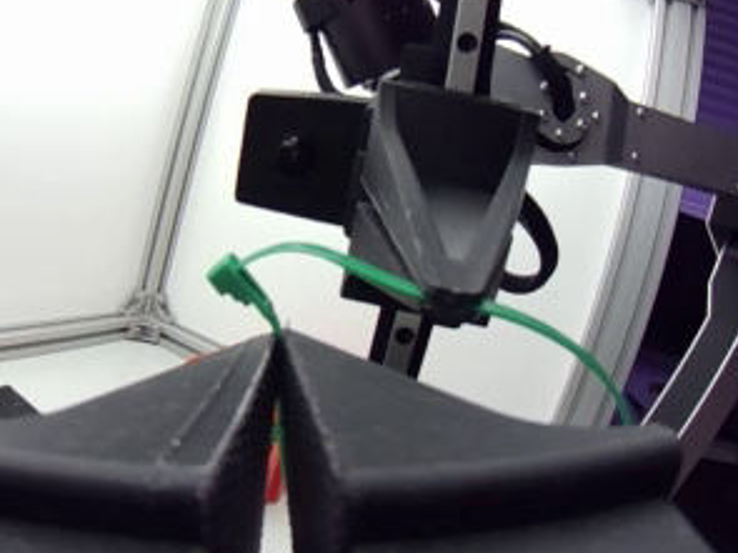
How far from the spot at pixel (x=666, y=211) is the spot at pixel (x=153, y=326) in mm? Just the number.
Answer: 816
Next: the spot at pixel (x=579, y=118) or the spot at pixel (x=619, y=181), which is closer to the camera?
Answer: spot at pixel (x=579, y=118)
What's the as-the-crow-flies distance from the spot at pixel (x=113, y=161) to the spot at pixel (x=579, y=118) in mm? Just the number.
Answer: 750
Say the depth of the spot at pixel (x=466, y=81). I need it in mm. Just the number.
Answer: 164
